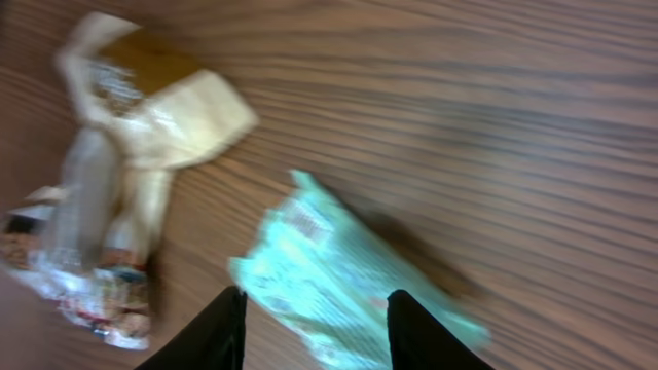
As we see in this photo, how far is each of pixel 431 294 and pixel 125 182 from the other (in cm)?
20.5

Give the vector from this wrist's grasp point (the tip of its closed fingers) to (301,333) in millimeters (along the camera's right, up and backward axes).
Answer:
(-14, -52, -99)

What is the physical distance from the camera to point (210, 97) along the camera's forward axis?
8.24 inches

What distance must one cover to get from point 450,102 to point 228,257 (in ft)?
0.566

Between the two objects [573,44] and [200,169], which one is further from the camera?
[200,169]

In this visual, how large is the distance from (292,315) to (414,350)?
14.2 cm

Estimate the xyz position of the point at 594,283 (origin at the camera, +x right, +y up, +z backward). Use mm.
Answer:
(130, -48, -160)

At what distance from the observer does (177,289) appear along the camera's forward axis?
0.245 m

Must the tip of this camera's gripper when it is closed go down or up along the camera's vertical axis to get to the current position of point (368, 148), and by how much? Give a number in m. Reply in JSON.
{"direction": "up", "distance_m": 0.056}

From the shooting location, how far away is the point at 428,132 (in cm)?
18.6

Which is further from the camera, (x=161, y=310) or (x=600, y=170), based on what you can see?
(x=161, y=310)

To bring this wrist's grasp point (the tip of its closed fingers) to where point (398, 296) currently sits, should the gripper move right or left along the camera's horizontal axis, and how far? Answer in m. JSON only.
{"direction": "right", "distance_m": 0.019}

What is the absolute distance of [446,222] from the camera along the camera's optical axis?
18.2 centimetres

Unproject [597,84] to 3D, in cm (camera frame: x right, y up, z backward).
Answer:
(13.1, 4.8, -15.9)

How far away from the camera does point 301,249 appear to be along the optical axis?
194 mm

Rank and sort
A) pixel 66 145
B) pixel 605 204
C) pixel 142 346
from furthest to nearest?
pixel 66 145 > pixel 142 346 > pixel 605 204

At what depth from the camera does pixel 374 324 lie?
177 millimetres

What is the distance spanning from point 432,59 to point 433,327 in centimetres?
15.7

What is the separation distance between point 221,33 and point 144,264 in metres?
0.171

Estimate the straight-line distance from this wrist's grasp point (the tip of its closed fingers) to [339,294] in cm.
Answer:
9.3

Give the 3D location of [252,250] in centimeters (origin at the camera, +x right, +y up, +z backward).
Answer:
(-4.9, -4.5, -22.3)

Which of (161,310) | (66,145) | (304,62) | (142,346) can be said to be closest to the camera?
(304,62)

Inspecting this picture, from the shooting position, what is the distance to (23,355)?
1.006 feet

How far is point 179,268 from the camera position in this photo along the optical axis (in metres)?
0.245

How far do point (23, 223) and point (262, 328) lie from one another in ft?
0.650

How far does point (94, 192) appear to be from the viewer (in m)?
0.198

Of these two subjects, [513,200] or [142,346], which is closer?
[513,200]
